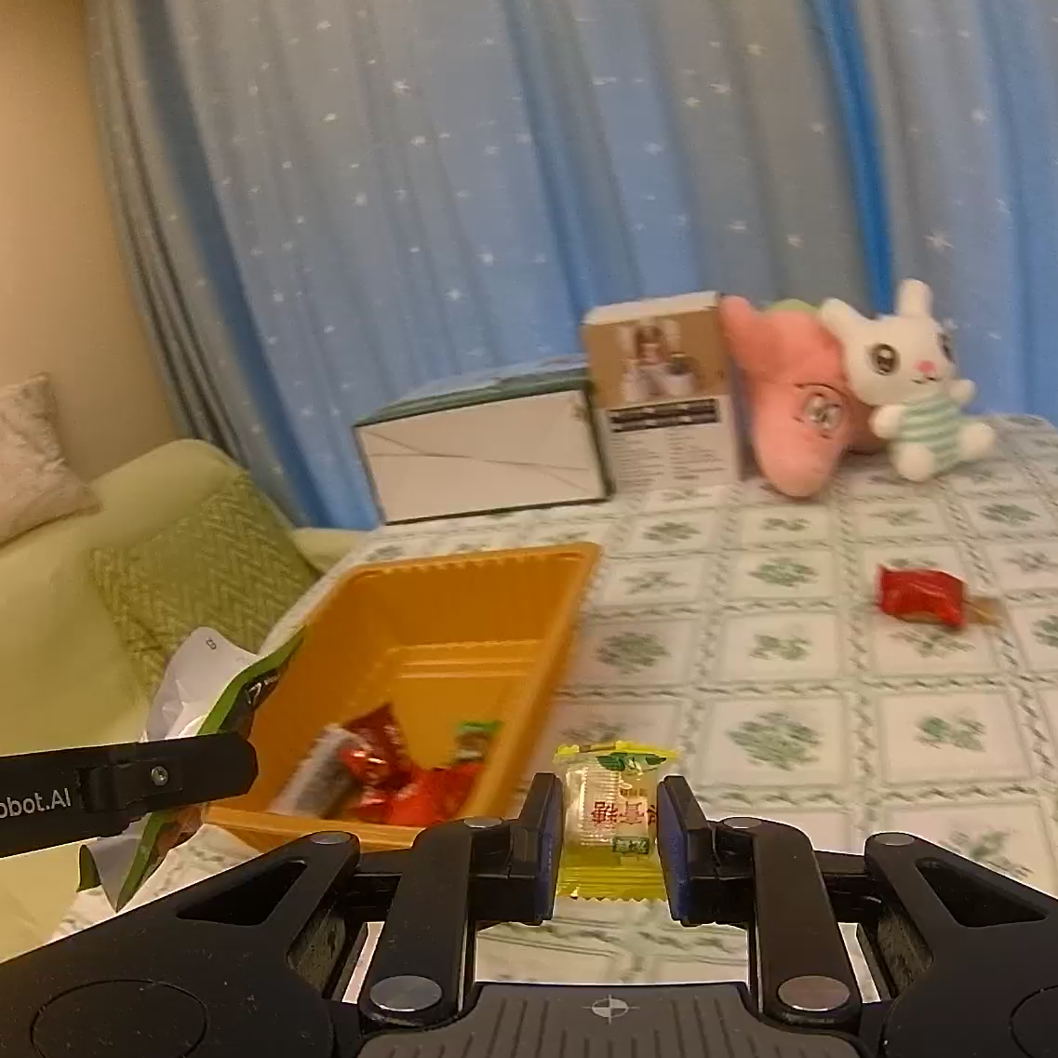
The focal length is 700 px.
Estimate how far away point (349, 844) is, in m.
0.088
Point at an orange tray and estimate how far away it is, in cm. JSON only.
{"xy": [458, 639], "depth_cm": 52.6}
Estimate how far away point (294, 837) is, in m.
0.292
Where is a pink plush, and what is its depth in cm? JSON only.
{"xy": [809, 421], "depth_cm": 61.9}
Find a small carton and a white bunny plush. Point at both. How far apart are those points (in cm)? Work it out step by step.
Small carton: pixel (659, 362), depth ≈ 63.3 cm
White bunny plush: pixel (897, 357), depth ≈ 55.7 cm
Difference in the image plane ≈ 21.2 cm
Depth difference = 63.3 - 55.7 = 7.6 cm
Total distance = √(difference in the image plane² + depth difference²) = √(21.2² + 7.6²) = 22.5 cm
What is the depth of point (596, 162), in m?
0.822
